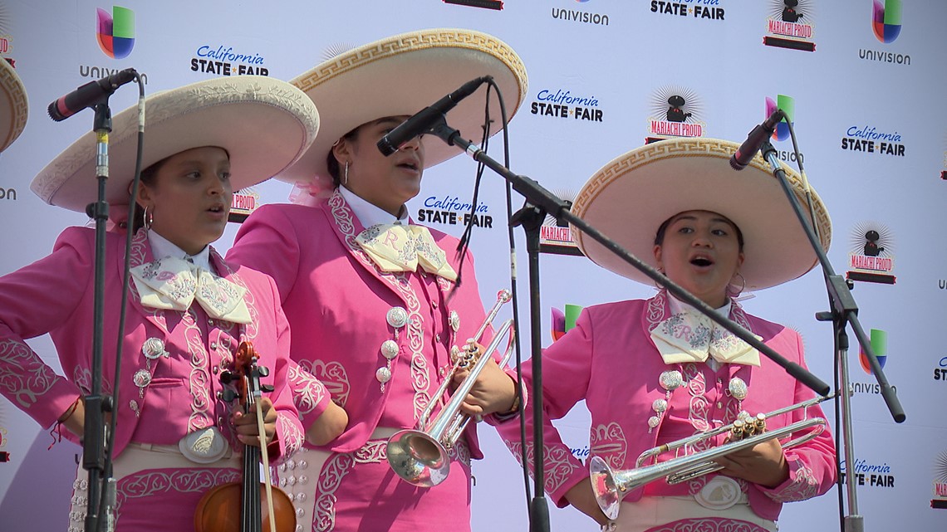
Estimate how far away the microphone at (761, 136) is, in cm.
609.0
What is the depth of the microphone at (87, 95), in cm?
483.2
